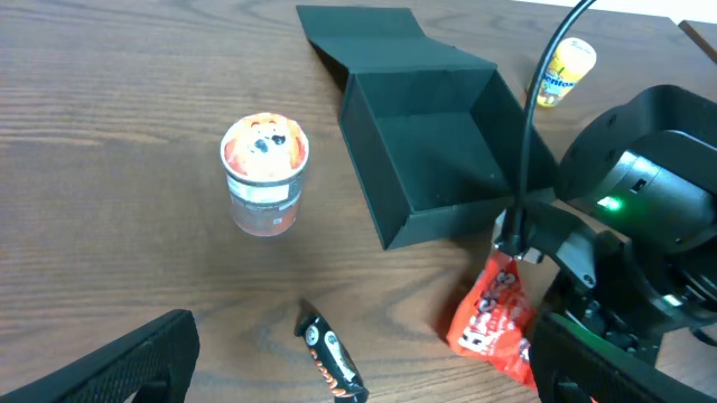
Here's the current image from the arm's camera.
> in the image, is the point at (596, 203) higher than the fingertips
Yes.
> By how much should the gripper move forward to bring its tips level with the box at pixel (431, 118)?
424 mm.
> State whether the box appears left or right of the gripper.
Right.
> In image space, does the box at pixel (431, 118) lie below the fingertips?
No.
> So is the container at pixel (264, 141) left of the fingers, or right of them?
Left.
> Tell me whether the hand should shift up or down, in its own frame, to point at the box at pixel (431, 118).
Down.
